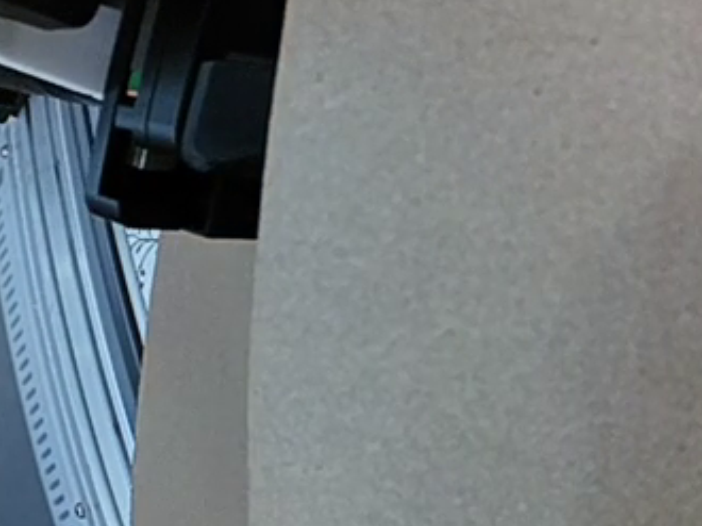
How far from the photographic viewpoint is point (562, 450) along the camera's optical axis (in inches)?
2.67

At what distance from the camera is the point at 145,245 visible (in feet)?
1.30

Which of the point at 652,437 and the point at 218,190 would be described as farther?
the point at 218,190

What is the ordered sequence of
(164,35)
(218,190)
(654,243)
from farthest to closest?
(218,190), (164,35), (654,243)

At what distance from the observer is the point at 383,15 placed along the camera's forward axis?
3.09 inches

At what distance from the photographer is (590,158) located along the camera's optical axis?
0.07 m

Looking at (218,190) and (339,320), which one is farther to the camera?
(218,190)

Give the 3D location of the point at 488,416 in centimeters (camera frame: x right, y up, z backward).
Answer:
(1.4, -1.6, -7.2)

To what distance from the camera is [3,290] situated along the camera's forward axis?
518 millimetres

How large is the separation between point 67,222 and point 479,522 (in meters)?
0.44

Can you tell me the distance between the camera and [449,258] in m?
0.07

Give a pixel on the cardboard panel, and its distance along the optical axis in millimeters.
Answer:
(528,252), 69 millimeters

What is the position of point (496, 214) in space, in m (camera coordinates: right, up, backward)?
(0.014, 0.005, -0.071)

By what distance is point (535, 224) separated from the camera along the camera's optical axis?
0.07 m

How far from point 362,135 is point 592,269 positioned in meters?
0.03

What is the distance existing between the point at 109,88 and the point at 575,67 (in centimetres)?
10.6

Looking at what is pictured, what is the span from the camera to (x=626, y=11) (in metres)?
0.06
